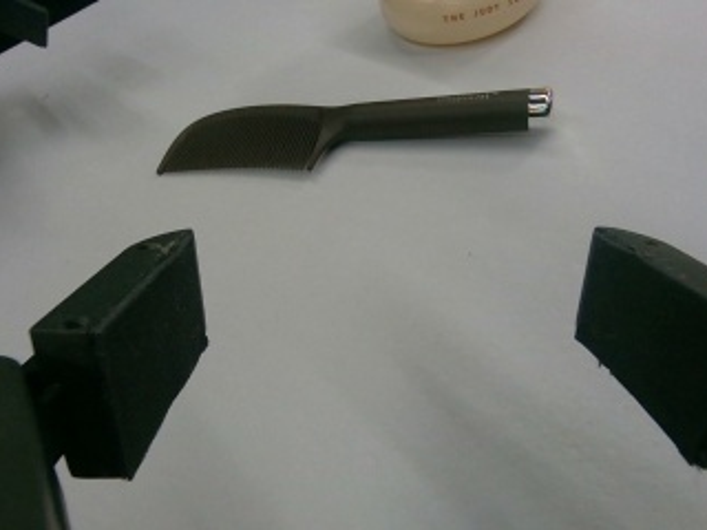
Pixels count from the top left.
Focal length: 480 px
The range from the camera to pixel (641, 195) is 7.5 inches.
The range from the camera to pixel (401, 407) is 6.4 inches.
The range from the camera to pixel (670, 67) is 9.2 inches.
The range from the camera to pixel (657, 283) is 3.2 inches.
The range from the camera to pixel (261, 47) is 13.9 inches.
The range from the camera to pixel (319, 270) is 8.3 inches.
